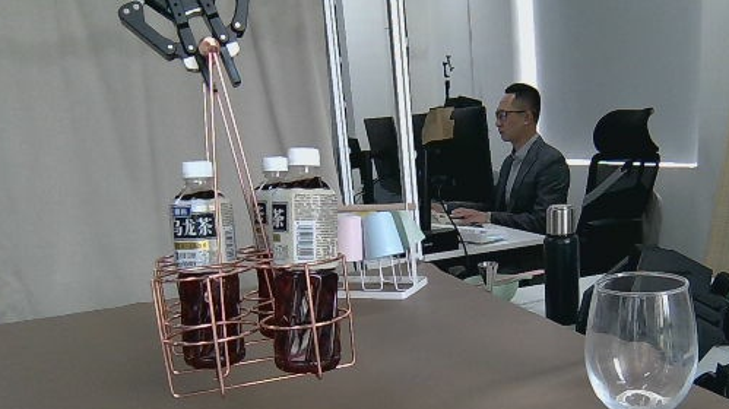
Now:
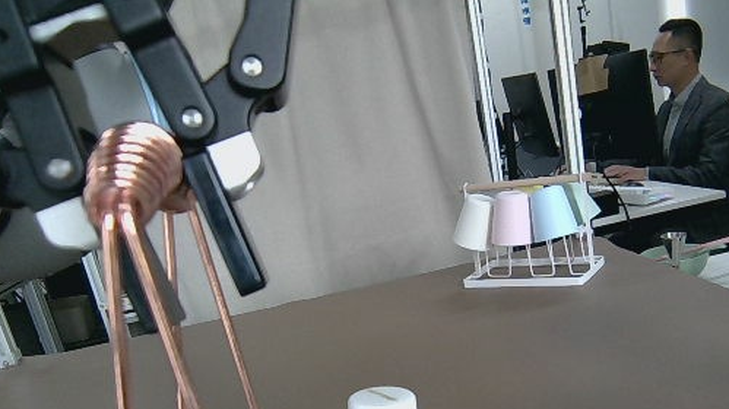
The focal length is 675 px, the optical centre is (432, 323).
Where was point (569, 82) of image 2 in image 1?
[406, 126]
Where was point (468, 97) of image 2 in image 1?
[325, 130]
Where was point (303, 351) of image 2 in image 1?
[142, 342]
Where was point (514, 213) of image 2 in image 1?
[349, 233]
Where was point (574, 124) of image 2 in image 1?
[410, 163]
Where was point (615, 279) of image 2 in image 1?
[431, 295]
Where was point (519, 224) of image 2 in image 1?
[353, 242]
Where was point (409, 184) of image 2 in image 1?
hidden
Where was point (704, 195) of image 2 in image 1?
[535, 238]
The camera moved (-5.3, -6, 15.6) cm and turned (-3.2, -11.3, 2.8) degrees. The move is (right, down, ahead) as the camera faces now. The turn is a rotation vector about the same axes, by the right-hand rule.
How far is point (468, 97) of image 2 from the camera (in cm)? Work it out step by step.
Same point in image 1: (325, 130)
Lens distortion: small
With the camera's turn undone = (325, 130) rotated by (3.2, 11.3, -2.8) degrees = (448, 94)
Disparity in x = 448 - 468 = -20 px
Pixels from centre = 448 - 432 = 16 px
Depth = (focal length · move right - pixels from centre · move ahead) / disparity = (675 · (-5.3) - 16 · 15.6) / (-20) = (-3577.5 - 249.6) / (-20) = -3827.1 / (-20) = 191.4 cm
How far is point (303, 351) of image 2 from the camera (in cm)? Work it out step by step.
Same point in image 1: (142, 342)
Lens distortion: small
With the camera's turn undone = (142, 342) rotated by (3.2, 11.3, -2.8) degrees = (290, 314)
Disparity in y = 314 - 351 = -37 px
Pixels from centre = 314 - 323 = -9 px
Depth = (focal length · move down - pixels from centre · move ahead) / disparity = (675 · (-6) - (-9) · 15.6) / (-37) = (-4050 - (-140.4)) / (-37) = -3909.6 / (-37) = 105.7 cm
